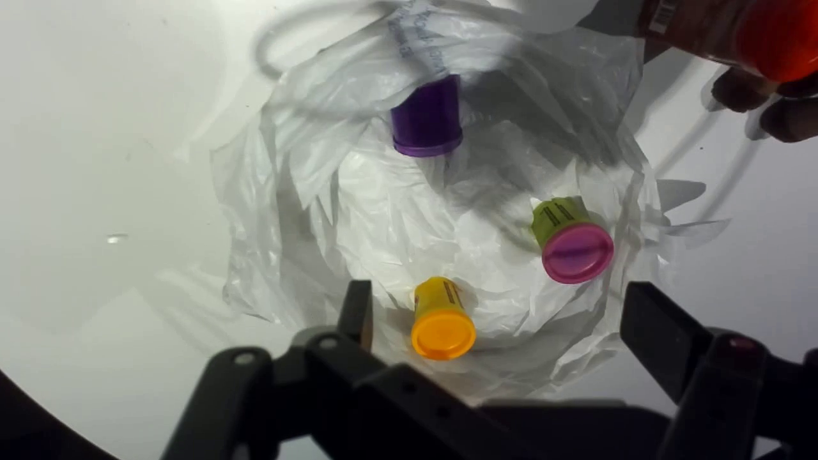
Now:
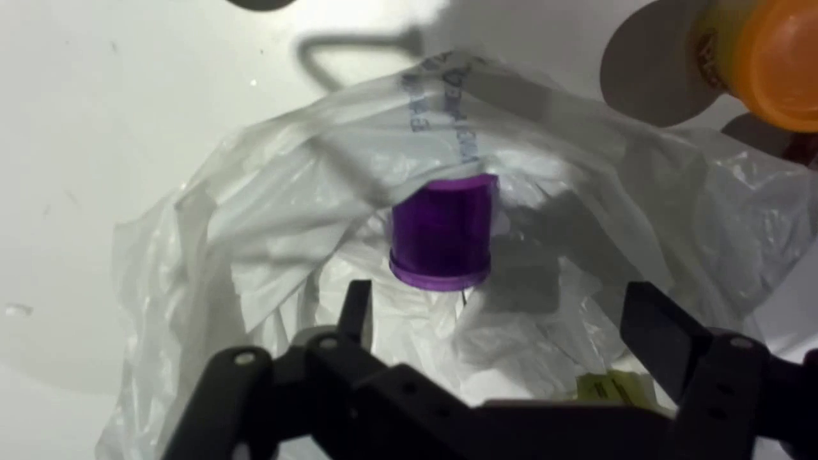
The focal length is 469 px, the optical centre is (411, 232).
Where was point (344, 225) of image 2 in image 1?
[361, 126]
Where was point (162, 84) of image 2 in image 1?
[203, 44]
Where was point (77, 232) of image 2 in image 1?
[158, 168]
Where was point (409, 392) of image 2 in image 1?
on the gripper
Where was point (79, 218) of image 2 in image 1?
[158, 157]
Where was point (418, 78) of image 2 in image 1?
[397, 20]
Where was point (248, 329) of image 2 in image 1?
[303, 208]
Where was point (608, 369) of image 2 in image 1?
[551, 197]
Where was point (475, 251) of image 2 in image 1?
[449, 127]
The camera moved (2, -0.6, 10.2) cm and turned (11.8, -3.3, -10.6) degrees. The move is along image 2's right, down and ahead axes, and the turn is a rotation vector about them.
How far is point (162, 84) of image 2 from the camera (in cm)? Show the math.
Match in image 1: (203, 44)
Lens distortion: small
Corrected for the turn = (203, 44) rotated by (-11.8, 3.3, 10.6) degrees = (273, 122)
Parallax in x = 273 - 162 = 111 px
Pixels from centre = 273 - 411 = -138 px
Depth = (focal length * move right - pixels from centre * move ahead) / parallax = (469 * 2 - (-138) * 10.2) / 111 = (938 - (-1407.6)) / 111 = 2345.6 / 111 = 21.1 cm
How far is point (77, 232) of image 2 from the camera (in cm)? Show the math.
Match in image 1: (158, 168)
Lens distortion: small
Corrected for the turn = (158, 168) rotated by (-11.8, 3.3, 10.6) degrees = (202, 224)
Parallax in x = 202 - 77 = 125 px
Pixels from centre = 202 - 411 = -209 px
Depth = (focal length * move right - pixels from centre * move ahead) / parallax = (469 * 2 - (-209) * 10.2) / 125 = (938 - (-2131.8)) / 125 = 3069.8 / 125 = 24.6 cm
